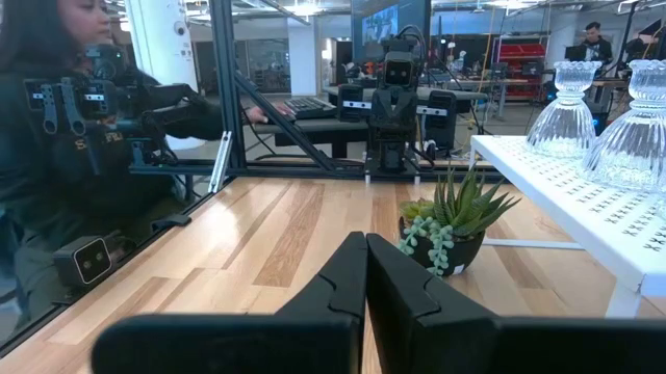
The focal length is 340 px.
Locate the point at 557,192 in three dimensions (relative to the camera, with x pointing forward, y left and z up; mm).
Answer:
(247, -164, -2)

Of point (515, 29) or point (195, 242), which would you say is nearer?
point (195, 242)

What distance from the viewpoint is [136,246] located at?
482mm

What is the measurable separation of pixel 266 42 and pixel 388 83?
359.1cm

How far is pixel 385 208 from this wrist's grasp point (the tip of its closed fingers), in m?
0.504

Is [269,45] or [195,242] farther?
[269,45]

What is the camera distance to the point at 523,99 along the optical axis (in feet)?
12.986

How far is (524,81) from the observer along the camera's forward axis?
12.761 ft

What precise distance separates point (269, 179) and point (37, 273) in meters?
0.440

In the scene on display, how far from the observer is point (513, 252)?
46.0cm

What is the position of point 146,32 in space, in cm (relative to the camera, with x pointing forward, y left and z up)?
(305.1, 169.9, 142.4)

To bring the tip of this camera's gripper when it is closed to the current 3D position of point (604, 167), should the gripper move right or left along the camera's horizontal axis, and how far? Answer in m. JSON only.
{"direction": "right", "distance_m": 0.207}

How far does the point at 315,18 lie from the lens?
3642mm

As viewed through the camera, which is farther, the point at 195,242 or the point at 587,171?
the point at 195,242

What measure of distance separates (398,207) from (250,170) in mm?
367

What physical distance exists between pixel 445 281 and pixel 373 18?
3.001ft

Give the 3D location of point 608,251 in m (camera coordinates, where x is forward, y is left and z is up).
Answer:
(0.175, -0.143, -0.032)

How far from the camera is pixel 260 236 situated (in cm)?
51.5

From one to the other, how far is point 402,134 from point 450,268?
40.3cm

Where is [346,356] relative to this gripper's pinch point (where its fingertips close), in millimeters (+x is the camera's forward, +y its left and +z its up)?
(-72, 9, 0)

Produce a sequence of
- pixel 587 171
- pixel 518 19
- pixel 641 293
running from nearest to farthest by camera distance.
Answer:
pixel 641 293 → pixel 587 171 → pixel 518 19

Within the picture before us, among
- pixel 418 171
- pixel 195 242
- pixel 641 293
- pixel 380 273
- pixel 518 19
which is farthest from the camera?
pixel 518 19

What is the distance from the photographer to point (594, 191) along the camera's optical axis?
9.80 inches

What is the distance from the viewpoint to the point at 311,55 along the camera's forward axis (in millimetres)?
3774

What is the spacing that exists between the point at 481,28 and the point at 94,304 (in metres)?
4.370

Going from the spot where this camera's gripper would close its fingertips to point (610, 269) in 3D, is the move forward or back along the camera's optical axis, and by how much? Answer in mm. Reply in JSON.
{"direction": "forward", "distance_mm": 63}

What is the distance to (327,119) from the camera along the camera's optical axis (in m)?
1.161
